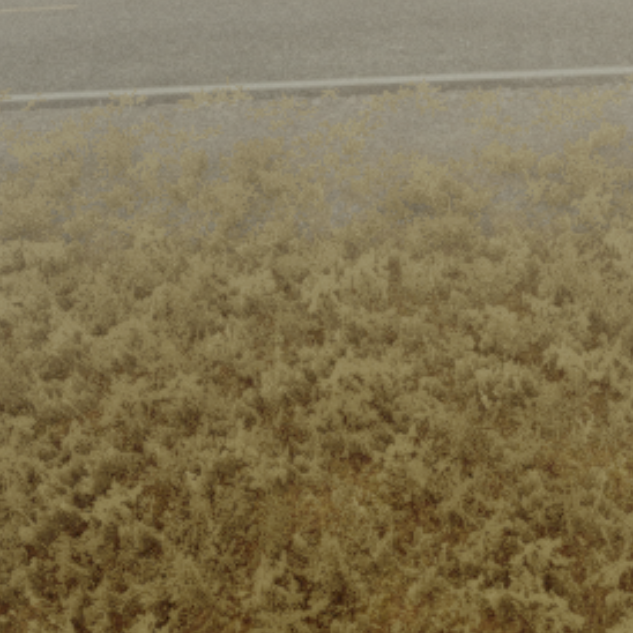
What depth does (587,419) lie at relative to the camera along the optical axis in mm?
7331

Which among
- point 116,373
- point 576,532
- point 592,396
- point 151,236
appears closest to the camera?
point 576,532

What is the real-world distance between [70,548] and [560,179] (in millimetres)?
7049

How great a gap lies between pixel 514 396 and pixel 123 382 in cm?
416

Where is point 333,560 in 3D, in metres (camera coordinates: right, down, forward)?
(0.21, 1.98, 6.60)

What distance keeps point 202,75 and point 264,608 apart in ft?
31.2

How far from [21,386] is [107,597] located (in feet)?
9.20

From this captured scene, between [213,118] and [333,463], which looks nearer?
[333,463]

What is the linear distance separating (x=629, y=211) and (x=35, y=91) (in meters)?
10.7

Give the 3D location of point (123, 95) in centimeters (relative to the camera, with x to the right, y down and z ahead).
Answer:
(-325, -388, 1317)

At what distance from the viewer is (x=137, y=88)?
13.4 metres

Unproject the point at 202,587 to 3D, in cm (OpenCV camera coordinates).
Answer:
(-88, 221, 688)

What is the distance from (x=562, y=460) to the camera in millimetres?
7105

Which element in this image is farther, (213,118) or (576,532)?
(213,118)

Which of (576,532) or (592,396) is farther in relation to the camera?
(592,396)

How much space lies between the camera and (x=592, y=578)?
6003 mm

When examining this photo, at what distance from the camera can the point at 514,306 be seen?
8560 mm

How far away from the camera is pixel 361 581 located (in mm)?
6765

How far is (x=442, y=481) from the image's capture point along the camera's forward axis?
272 inches

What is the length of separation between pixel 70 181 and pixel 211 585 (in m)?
7.16

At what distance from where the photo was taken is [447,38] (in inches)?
496

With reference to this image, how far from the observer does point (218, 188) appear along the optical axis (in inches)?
390

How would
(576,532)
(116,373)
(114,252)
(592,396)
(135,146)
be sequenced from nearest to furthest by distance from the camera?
(576,532) → (592,396) → (116,373) → (114,252) → (135,146)
